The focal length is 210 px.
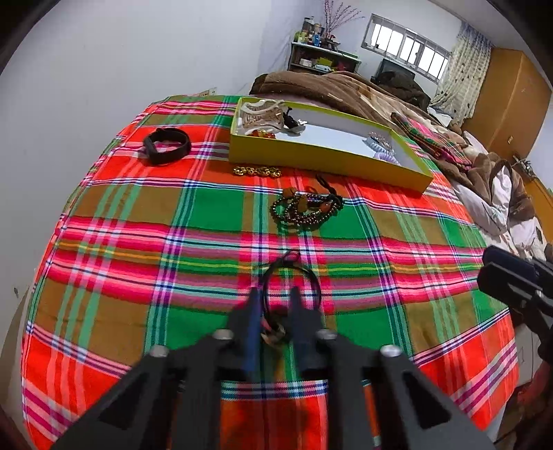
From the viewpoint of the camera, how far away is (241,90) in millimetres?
1307

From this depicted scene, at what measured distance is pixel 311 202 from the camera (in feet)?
0.602

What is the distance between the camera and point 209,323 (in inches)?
4.56

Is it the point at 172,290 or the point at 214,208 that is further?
the point at 214,208

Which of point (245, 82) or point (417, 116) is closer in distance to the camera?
point (417, 116)

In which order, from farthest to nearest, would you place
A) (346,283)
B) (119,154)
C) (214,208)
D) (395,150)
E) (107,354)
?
(395,150), (119,154), (214,208), (346,283), (107,354)

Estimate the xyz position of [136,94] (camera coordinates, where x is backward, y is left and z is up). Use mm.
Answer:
(-587, 560, 588)

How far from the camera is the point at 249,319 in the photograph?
9.1 centimetres

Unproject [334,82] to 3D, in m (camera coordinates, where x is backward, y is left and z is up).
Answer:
(-0.551, -0.205, 0.520)

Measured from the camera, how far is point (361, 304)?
139 millimetres

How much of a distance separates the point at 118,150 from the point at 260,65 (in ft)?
5.645

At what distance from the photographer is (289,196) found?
18.5cm

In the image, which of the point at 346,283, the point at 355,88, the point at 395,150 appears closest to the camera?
the point at 346,283

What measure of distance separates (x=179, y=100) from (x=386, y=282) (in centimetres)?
43.9

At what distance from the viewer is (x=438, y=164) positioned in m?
0.463

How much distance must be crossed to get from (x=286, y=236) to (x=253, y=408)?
0.124 meters

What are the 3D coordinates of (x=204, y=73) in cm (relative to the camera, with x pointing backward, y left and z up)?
(-87.7, 37.9, 91.5)

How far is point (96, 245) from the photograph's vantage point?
0.416ft

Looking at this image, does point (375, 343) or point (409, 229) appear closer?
point (375, 343)

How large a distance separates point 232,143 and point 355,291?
174mm

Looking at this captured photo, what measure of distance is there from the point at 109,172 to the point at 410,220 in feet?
1.129

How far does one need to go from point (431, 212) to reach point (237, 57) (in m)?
1.479

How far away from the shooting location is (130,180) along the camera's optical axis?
172mm
